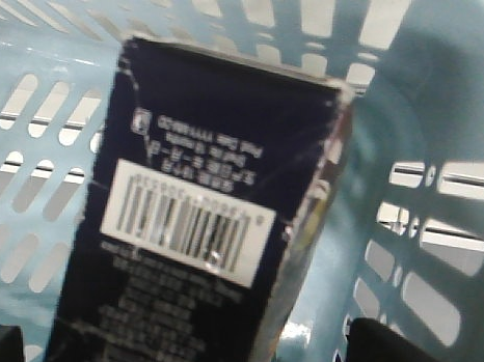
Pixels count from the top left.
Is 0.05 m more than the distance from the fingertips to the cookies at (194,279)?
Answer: yep
